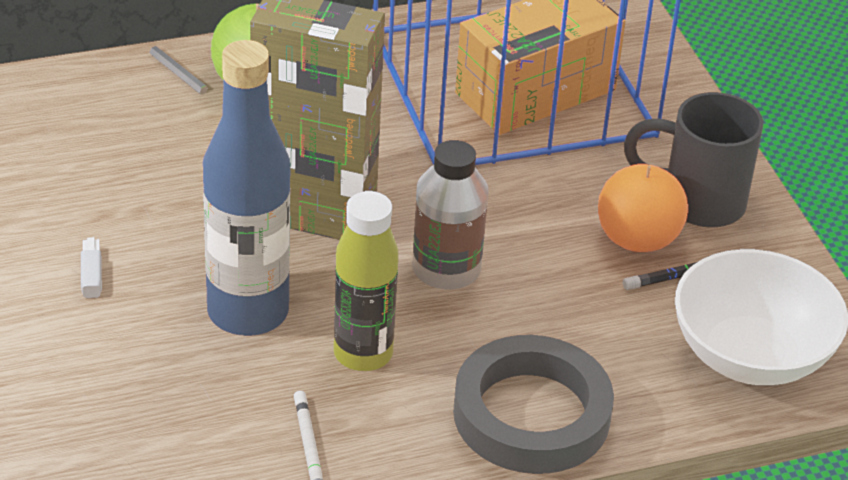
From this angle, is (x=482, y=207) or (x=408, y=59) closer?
(x=482, y=207)

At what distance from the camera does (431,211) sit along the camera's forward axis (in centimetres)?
149.2

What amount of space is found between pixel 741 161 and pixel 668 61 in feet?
0.38

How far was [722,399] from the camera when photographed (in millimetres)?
1467

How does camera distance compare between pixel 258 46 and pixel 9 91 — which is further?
pixel 9 91

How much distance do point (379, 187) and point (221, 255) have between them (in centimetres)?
21.1

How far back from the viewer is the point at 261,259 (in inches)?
56.83

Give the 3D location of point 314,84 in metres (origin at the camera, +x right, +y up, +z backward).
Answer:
(-0.078, 0.111, -1.478)

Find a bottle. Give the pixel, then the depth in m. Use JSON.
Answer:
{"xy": [246, 202], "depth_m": 1.405}

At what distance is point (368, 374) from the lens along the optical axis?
146.8 cm

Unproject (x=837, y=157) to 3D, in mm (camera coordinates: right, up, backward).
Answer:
(599, 119, -2999)

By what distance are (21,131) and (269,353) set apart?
317 millimetres

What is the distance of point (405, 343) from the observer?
149.3 centimetres

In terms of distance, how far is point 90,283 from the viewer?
150.3 centimetres

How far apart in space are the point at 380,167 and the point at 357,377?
0.23m

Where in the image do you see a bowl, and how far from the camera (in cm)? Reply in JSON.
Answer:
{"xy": [760, 316], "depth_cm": 152.4}

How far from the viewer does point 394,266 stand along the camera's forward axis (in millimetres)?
1417

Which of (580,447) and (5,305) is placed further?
(5,305)

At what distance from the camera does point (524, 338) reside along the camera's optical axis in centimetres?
146.9
